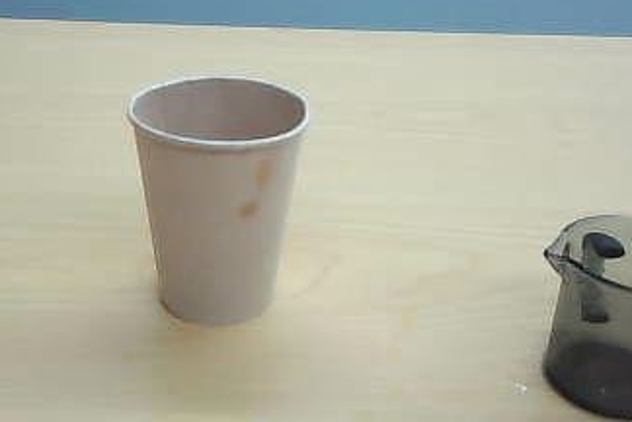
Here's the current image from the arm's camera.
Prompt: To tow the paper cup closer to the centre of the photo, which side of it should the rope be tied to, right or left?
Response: right

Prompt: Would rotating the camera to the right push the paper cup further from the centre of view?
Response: yes

